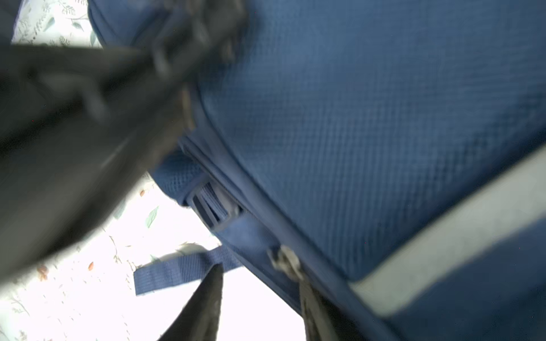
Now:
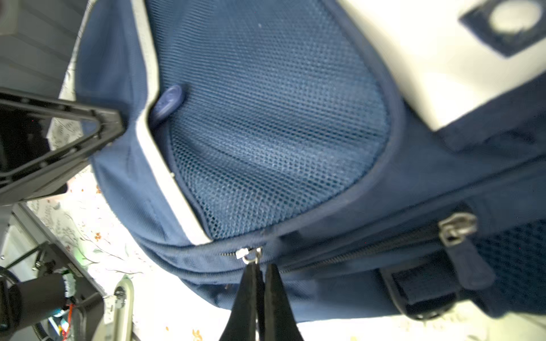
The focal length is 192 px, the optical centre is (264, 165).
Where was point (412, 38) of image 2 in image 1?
out of view
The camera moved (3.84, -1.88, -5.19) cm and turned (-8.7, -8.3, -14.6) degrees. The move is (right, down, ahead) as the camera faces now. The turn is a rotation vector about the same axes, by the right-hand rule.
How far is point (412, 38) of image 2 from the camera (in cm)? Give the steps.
In image 1: out of view, so can't triangulate
Estimated depth ~ 7.5 cm
